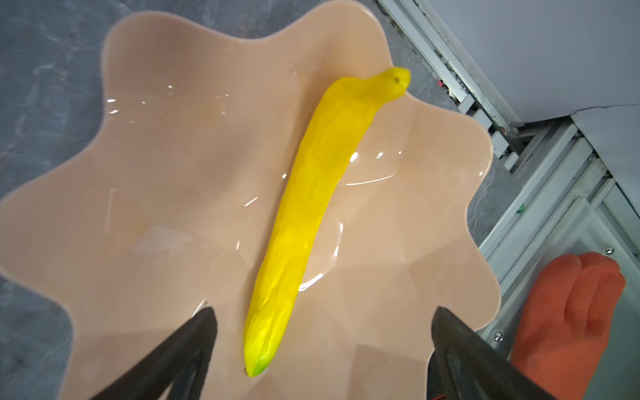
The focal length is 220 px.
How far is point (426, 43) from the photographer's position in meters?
0.20

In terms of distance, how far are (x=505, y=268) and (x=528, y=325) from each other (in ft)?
0.17

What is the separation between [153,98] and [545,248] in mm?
357

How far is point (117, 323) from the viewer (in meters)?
0.13

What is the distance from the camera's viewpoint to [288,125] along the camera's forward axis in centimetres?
14.8

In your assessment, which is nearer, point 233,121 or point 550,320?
point 233,121

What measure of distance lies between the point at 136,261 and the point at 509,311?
1.093ft

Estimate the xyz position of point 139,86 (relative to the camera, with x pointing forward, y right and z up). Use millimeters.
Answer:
(105, -85, 47)

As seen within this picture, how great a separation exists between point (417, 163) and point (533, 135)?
0.20 metres

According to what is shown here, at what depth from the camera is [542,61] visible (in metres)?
0.19

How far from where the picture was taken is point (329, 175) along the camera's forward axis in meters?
0.14

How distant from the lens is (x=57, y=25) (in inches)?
5.56

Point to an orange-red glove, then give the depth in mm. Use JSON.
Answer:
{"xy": [567, 311], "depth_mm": 219}

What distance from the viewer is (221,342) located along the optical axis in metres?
0.16

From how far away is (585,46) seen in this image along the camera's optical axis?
17.2cm

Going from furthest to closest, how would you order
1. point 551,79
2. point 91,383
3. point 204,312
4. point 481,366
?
1. point 551,79
2. point 91,383
3. point 204,312
4. point 481,366

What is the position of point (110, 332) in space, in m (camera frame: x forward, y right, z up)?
(0.125, -0.118, -0.072)

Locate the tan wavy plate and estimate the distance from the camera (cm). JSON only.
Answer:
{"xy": [156, 173], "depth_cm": 13.0}

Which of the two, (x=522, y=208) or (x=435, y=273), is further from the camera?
(x=522, y=208)
